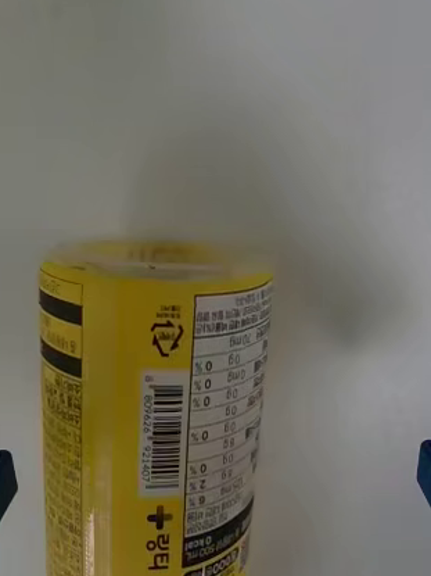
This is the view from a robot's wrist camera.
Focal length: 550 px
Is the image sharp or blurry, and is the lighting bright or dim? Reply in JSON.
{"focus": "somewhat blurry", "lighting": "dim"}

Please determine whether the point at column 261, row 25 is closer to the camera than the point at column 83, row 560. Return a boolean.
false

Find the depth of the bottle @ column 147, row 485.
about 0.132 m

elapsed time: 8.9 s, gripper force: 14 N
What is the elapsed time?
The elapsed time is 8.9 s.

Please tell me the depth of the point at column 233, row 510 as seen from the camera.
about 0.145 m

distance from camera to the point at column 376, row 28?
about 0.164 m

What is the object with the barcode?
It looks like a drink bottle, seen upside down, with a printed label.

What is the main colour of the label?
Bright yellow

